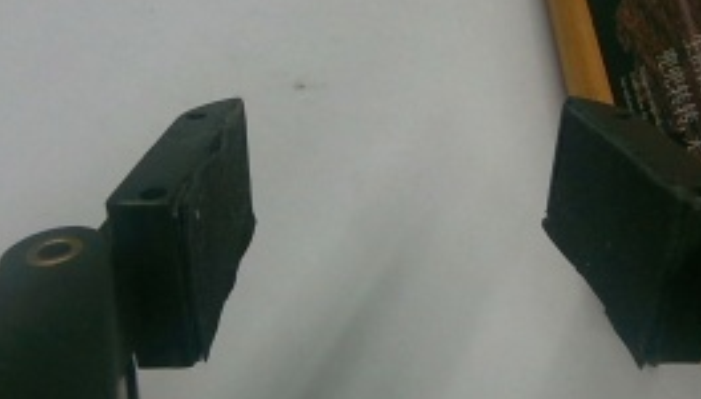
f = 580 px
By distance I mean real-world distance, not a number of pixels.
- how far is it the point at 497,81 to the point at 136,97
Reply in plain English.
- It comes to 12.7 cm.
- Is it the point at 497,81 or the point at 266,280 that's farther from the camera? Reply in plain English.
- That would be the point at 497,81.
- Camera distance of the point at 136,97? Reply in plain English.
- About 18.2 cm from the camera.
